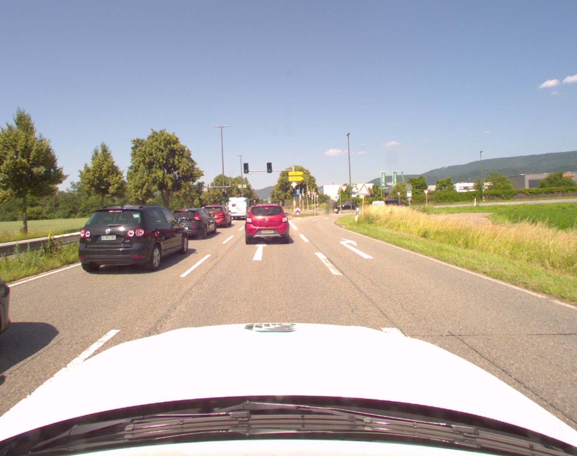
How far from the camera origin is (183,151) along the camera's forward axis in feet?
198

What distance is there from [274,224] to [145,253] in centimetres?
565

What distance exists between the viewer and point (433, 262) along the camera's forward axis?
26.7 feet

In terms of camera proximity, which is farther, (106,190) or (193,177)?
(193,177)

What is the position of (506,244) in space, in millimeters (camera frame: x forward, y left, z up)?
(9754, -6278, -434)

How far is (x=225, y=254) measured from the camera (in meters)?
9.76

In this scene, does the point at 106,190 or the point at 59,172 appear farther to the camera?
the point at 106,190

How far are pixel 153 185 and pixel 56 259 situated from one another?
170 feet

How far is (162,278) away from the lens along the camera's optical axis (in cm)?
664

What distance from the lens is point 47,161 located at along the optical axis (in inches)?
1008

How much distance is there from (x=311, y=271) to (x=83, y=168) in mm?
38299

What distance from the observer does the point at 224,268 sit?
7.62 metres

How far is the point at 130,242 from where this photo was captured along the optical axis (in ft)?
22.5

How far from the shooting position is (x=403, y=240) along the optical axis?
11.9m

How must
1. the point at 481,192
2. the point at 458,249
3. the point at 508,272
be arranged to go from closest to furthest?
the point at 508,272 → the point at 458,249 → the point at 481,192

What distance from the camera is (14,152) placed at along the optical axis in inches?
956

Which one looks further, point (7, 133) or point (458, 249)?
point (7, 133)

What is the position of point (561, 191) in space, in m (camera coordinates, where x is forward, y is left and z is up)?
(64.54, -52.20, 7.10)

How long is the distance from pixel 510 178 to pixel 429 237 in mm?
69709

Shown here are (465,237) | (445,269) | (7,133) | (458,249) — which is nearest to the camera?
(445,269)

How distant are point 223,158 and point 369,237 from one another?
3220 centimetres

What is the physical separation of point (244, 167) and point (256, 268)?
116 ft

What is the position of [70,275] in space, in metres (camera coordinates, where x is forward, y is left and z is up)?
(6.89, 4.97, -1.07)
